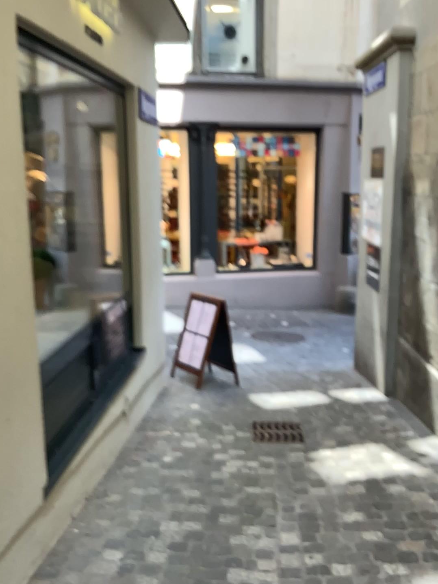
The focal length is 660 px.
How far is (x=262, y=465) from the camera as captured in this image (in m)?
4.01

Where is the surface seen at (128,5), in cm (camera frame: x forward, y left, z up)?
(425, 58, 182)

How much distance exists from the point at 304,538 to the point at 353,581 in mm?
418

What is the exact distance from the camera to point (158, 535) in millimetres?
3044

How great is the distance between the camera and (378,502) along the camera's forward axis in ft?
11.1

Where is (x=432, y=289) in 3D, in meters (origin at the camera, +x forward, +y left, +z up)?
(4.42, -1.46, 0.02)

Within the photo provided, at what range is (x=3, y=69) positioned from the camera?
2.35 metres

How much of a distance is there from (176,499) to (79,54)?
232 centimetres

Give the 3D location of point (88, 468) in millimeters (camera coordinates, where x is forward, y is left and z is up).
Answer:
(3585, 710, -963)

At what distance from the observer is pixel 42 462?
2.78m

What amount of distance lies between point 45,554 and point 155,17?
353 centimetres

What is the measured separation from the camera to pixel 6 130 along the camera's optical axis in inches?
94.1

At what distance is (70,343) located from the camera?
371cm

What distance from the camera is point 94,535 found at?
3.02 metres

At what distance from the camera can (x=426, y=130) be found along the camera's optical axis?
15.2 ft
